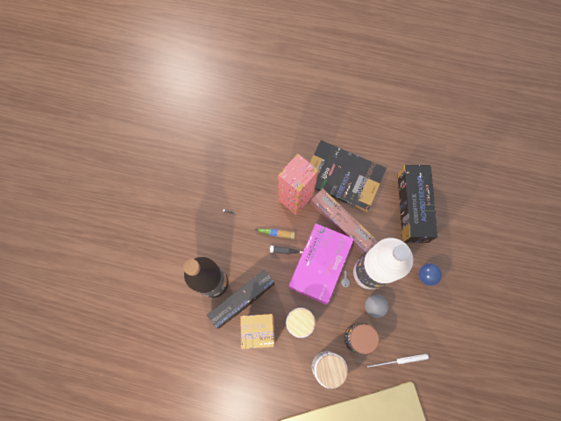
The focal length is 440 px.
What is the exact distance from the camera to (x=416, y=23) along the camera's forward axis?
1341 mm

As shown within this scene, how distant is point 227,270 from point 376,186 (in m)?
0.460

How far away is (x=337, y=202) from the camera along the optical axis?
1.150m

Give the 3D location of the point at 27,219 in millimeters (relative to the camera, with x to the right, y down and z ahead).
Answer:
(-682, 25, 1178)

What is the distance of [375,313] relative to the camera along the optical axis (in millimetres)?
1066

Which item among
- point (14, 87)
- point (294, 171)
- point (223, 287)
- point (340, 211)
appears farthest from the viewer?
point (14, 87)

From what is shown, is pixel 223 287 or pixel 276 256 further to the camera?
pixel 276 256

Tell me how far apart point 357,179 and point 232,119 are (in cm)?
39.4

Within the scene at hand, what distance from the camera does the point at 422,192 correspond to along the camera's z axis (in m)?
1.122

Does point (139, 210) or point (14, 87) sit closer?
point (139, 210)

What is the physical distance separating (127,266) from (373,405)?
0.709 meters

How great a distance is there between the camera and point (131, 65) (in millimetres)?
1303

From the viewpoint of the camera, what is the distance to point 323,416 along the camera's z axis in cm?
103.9

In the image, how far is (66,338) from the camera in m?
1.097

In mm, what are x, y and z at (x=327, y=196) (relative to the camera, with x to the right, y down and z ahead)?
(124, -36, 1154)

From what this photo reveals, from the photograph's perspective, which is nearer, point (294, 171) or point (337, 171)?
point (294, 171)

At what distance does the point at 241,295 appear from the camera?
3.431 ft

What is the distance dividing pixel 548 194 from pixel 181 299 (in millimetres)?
1026

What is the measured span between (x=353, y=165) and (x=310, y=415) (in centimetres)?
64.7

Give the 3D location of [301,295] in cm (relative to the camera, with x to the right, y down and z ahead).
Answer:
(5.3, 21.8, 112.5)

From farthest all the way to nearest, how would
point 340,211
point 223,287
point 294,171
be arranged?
point 340,211, point 223,287, point 294,171

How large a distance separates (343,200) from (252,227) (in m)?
0.257

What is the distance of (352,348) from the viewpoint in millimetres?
1016
